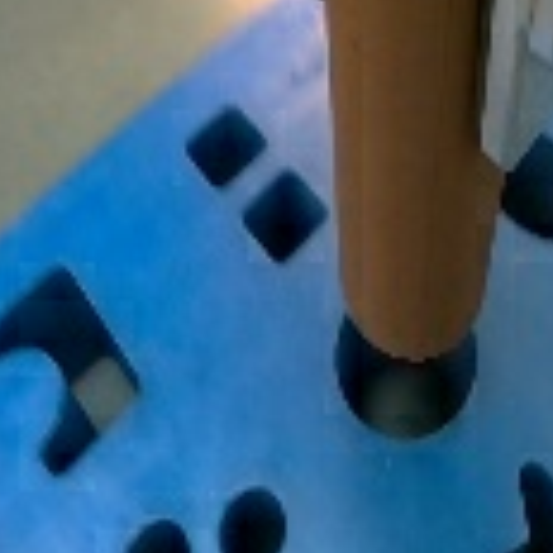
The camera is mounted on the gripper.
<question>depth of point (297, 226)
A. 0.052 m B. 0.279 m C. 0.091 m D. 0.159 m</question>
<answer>B</answer>
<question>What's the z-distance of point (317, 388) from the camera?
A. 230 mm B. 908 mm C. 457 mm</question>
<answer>A</answer>
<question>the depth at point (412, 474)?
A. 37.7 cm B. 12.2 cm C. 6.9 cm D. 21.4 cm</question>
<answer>D</answer>
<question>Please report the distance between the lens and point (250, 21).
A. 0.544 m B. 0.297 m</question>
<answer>B</answer>
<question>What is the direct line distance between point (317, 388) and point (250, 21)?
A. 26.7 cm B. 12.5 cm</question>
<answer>B</answer>
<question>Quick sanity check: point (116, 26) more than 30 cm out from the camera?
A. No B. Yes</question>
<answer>B</answer>
